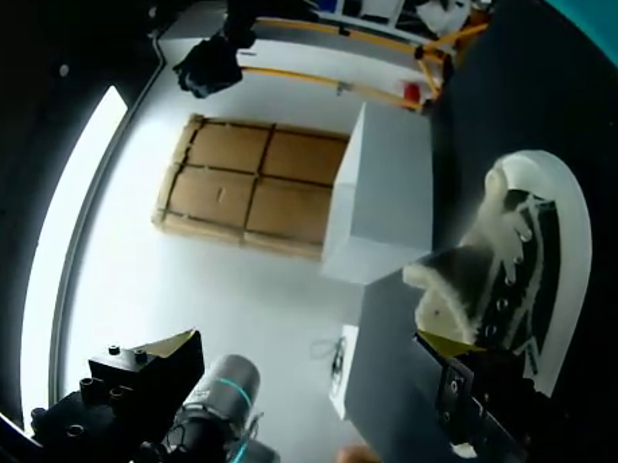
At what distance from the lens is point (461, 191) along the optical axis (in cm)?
36.5

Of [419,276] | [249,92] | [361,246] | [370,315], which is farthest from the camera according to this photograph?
[249,92]

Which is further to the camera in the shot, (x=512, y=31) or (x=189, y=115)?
(x=189, y=115)

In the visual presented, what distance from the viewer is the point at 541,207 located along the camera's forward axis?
0.149 m

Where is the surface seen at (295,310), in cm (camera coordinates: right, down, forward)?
(-7.6, 44.0, 155.3)

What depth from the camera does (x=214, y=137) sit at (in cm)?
169.9

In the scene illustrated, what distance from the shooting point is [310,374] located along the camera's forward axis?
146.3 centimetres

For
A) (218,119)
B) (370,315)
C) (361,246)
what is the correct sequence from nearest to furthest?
(361,246)
(370,315)
(218,119)

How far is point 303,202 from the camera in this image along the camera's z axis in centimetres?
159.2

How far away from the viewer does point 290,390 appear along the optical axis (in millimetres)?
1429

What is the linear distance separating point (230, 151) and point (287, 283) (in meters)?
0.872

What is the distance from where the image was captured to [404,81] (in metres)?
1.937

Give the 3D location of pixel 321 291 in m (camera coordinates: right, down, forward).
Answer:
(0.068, 0.338, 1.588)

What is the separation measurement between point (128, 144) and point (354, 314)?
2.014m

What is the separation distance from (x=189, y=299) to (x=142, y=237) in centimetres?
52.2

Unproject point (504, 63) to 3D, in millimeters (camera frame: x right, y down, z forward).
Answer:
(254, -220, 258)

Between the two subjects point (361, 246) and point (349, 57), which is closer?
point (361, 246)

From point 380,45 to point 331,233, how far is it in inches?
73.83

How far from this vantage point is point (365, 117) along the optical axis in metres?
0.497

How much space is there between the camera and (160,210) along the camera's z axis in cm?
153.0

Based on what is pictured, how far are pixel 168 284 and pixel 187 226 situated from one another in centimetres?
37.3

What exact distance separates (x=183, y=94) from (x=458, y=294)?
241.2 cm

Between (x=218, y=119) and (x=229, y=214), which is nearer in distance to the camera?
(x=229, y=214)
